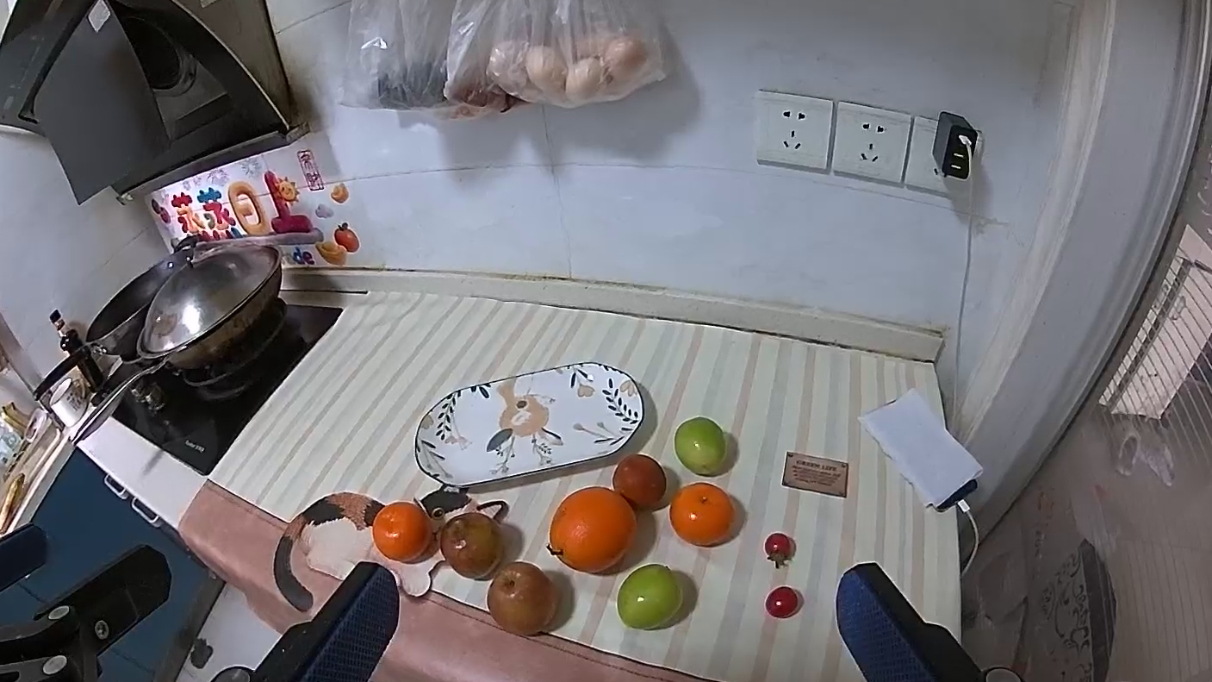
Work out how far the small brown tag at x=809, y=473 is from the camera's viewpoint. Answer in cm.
Estimated at 57.3 cm.
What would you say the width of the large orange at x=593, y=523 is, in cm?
Maybe 7.5 cm.
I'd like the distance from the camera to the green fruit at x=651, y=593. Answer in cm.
Roughly 45.0 cm from the viewpoint.
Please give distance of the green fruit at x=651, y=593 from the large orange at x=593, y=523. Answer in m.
About 0.083 m, straight-line.
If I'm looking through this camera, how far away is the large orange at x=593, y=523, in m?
0.481 m from the camera.
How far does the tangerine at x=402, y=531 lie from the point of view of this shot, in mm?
517 mm, roughly.
